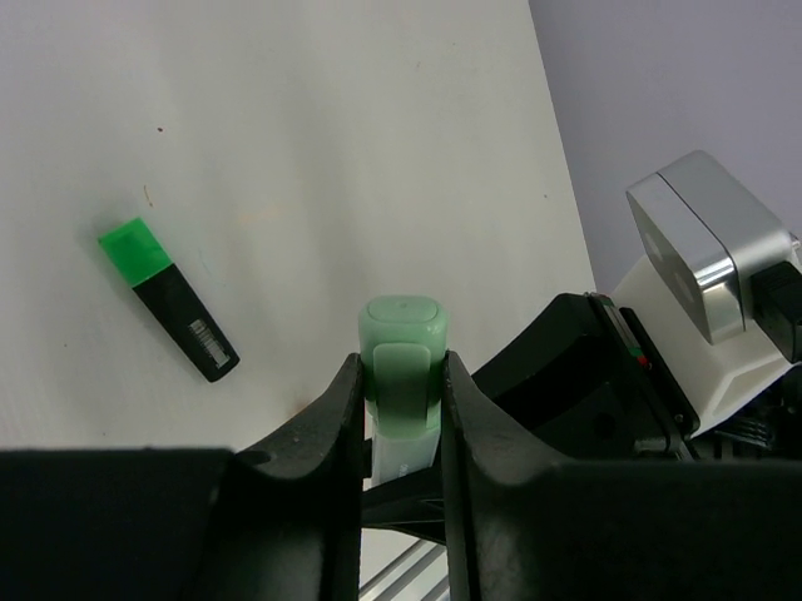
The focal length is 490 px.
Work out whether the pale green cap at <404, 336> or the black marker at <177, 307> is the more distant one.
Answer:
Comparing how far the pale green cap at <404, 336> and the black marker at <177, 307> are from the camera, the farther is the black marker.
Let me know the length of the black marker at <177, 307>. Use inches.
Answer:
A ruler laid along the black marker at <177, 307> would read about 4.1 inches.
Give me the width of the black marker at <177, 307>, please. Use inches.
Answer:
Edge to edge, the black marker at <177, 307> spans 1.0 inches.
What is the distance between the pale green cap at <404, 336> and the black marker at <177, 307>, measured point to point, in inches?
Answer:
The real-world distance between the pale green cap at <404, 336> and the black marker at <177, 307> is approximately 8.1 inches.
